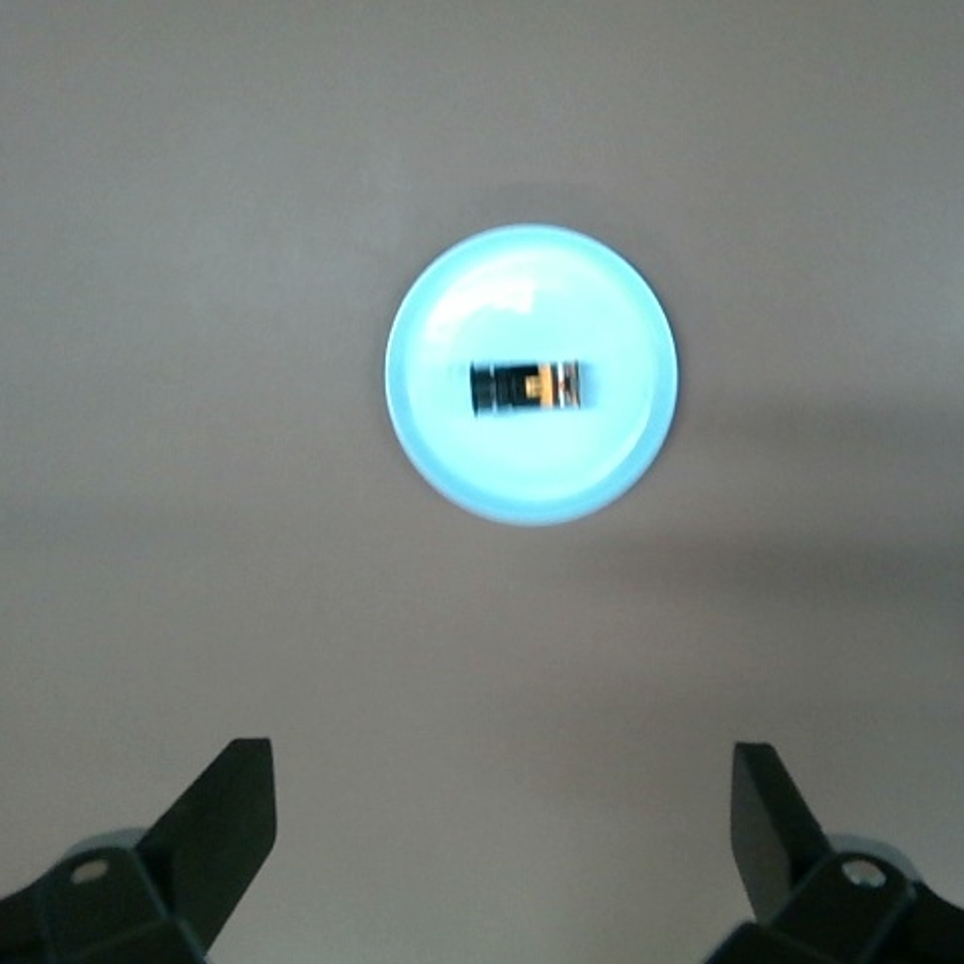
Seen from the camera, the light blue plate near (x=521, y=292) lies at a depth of 19.4 inches.
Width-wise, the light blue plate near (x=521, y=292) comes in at 7.2 inches.
